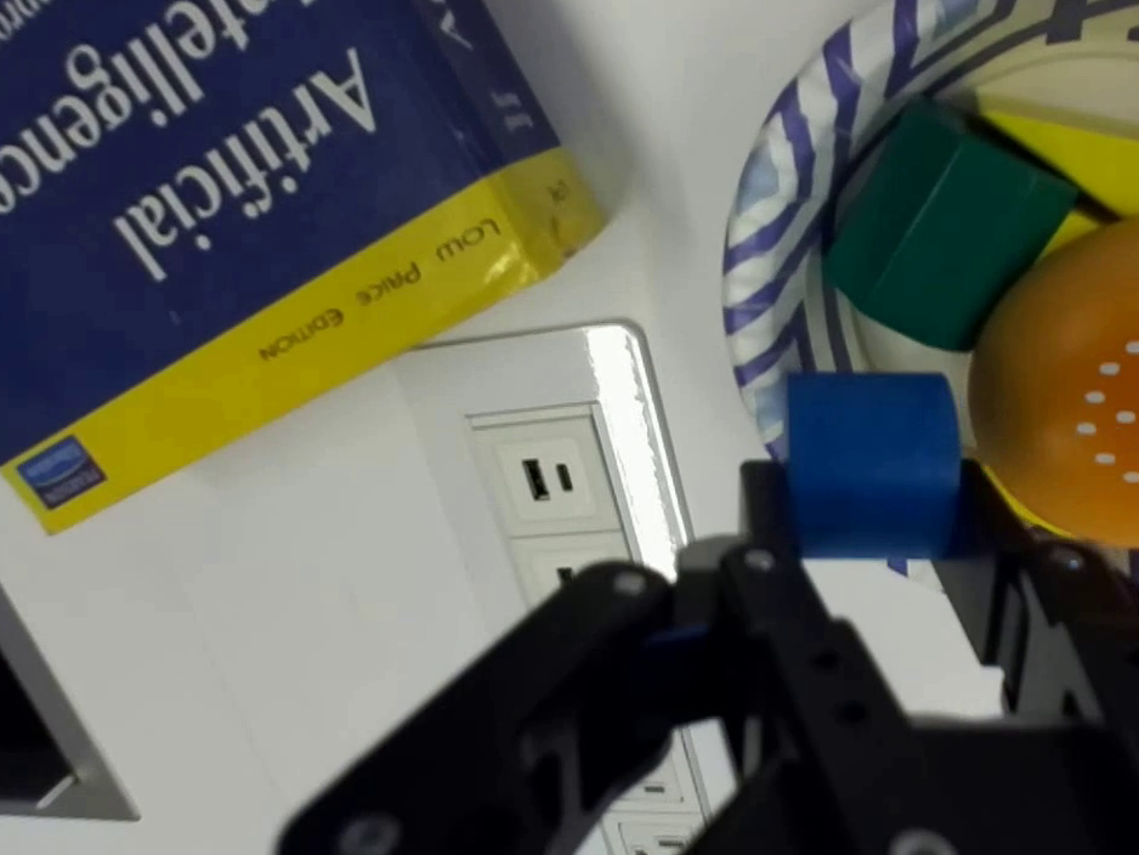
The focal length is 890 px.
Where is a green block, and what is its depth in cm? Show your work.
Location: (961, 209)
Endpoints: (887, 326), (995, 147)
Size in pixels = √((995 − 887)² + (326 − 147)²) = 209 px
True size ≈ 4.0 cm
Distance from the camera = focal length × true size / size in pixels = 890 × 4.0 / 209 = 17.0 cm
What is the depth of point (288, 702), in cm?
32.9
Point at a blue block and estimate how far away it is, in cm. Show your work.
Location: (874, 458)
Endpoints: (874, 374), (874, 558)
Size in pixels = 558 − 374 = 184 px
True size ≈ 3.3 cm
Distance from the camera = focal length × true size / size in pixels = 890 × 3.3 / 184 = 16.0 cm
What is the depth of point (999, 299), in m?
0.18
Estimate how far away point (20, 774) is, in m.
0.39
